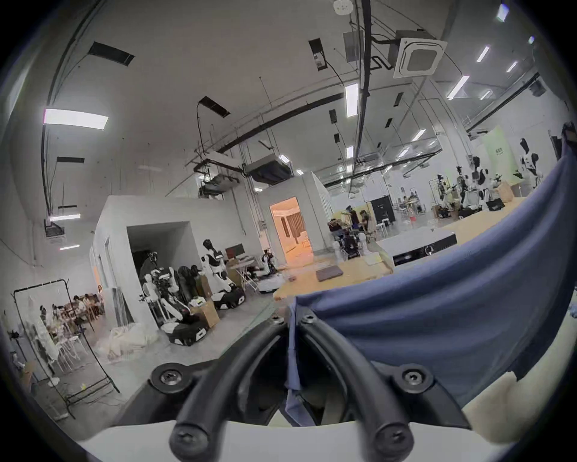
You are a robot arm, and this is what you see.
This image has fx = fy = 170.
How far is the surface at (211, 190) from where the picture was taken? Reply in plain English.
The distance from the camera to the surface at (211, 190) is 528 centimetres.
How far is the surface at (243, 171) from where the picture was taken? Reply in plain English.
The distance from the camera to the surface at (243, 171) is 537 centimetres.
How far is the surface at (181, 119) from where the picture was taken? Reply in plain English.
The distance from the camera to the surface at (181, 119) is 363 centimetres.
How far is the surface at (209, 358) from where the picture was taken? Reply in plain English.
The distance from the camera to the surface at (209, 358) is 160 centimetres.
